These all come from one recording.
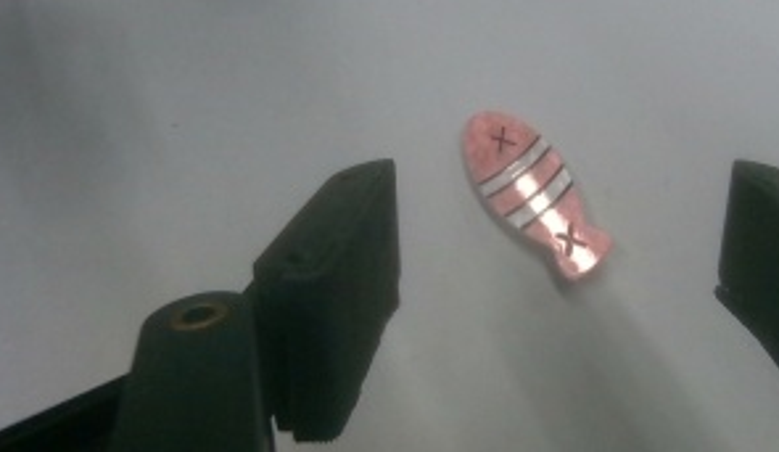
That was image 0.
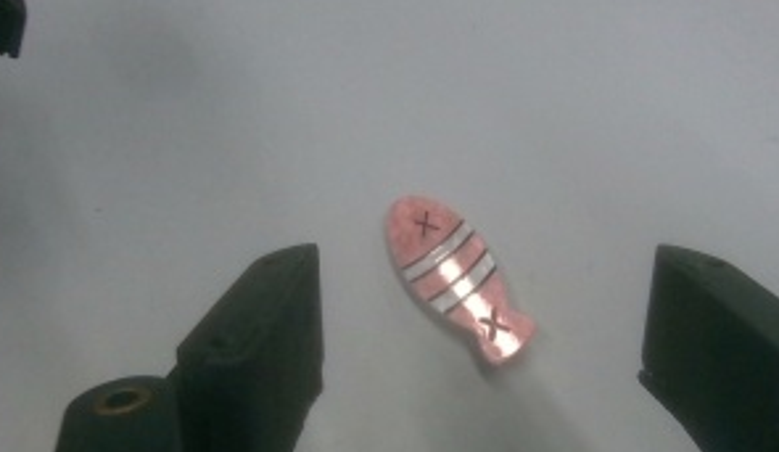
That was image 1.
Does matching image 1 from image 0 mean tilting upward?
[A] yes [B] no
[A] yes
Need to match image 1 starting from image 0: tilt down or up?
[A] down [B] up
[B] up
